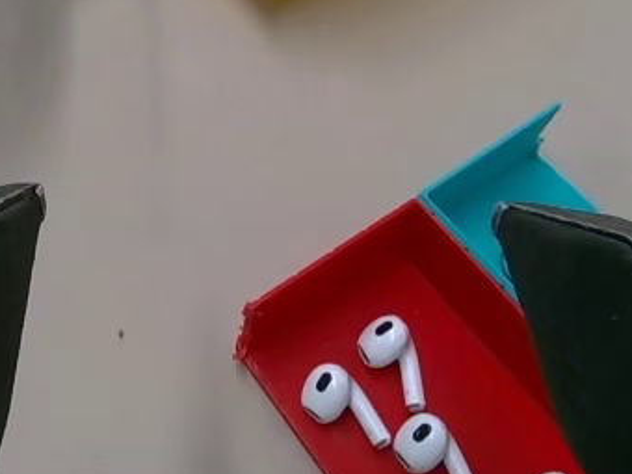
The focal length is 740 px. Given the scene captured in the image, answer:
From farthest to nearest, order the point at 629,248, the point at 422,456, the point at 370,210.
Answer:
the point at 370,210 > the point at 422,456 > the point at 629,248

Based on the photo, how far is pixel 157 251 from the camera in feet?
0.861

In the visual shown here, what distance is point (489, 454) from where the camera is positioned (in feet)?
0.794

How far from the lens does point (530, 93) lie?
31.8cm

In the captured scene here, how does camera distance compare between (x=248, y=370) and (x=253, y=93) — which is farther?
(x=253, y=93)

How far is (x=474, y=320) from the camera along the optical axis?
0.841 ft

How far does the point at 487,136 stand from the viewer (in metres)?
0.305

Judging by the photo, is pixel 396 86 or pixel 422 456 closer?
pixel 422 456

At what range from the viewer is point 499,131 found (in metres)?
0.306

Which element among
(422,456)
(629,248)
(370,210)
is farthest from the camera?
(370,210)

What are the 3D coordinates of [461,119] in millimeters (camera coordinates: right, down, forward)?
(59, -48, 307)

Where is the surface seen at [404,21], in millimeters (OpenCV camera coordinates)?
(40, -98, 331)

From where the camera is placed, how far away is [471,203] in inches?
11.27

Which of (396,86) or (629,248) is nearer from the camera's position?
(629,248)

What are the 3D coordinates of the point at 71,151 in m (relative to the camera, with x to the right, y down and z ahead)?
(-0.096, -0.034, 0.279)

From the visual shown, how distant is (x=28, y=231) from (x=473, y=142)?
0.772 feet

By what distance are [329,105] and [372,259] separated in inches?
3.13

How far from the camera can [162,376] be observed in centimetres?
24.1

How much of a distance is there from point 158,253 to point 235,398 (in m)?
0.059

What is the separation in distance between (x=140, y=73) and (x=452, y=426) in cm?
18.3

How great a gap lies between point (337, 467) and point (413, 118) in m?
0.143

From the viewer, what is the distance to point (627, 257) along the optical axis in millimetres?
78
